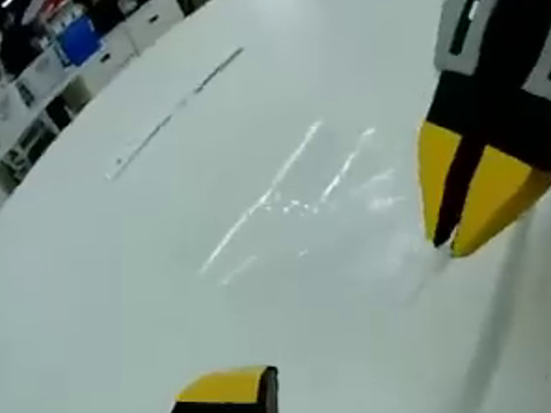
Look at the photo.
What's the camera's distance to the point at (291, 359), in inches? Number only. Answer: 8.7
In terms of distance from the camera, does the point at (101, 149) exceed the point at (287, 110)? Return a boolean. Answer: True
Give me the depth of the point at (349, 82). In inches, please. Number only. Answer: 15.4
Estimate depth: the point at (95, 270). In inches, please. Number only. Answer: 16.2
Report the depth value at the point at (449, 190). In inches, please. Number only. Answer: 5.8
